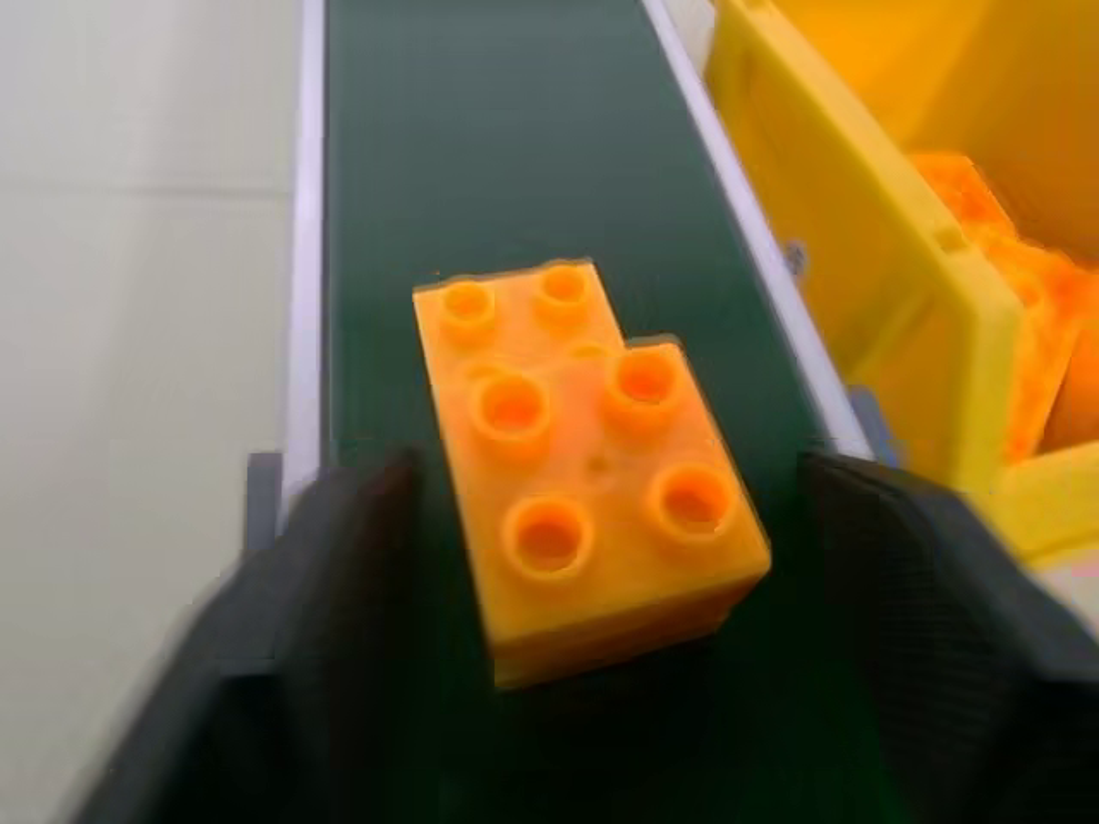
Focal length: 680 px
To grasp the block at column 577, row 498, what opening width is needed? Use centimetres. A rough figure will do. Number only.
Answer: 4
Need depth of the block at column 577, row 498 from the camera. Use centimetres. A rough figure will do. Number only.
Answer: 8
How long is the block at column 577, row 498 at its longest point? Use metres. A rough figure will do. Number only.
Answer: 0.06
